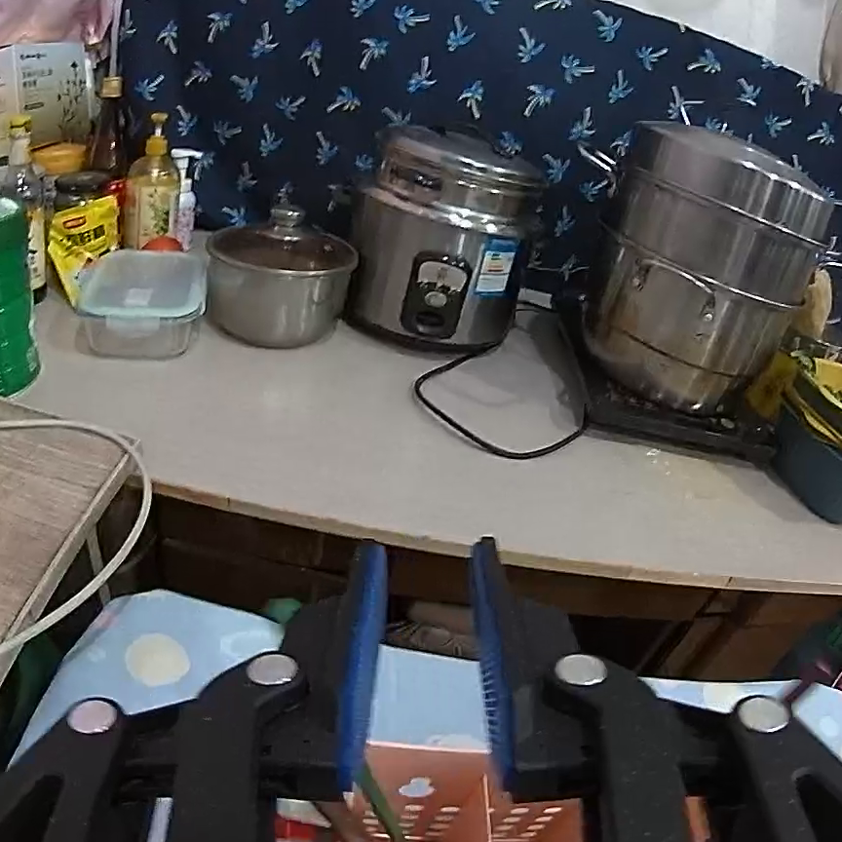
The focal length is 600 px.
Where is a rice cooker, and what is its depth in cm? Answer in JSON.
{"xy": [449, 212], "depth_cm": 67.2}
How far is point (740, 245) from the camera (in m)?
0.57
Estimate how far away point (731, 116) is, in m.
0.82
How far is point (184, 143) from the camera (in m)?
0.92
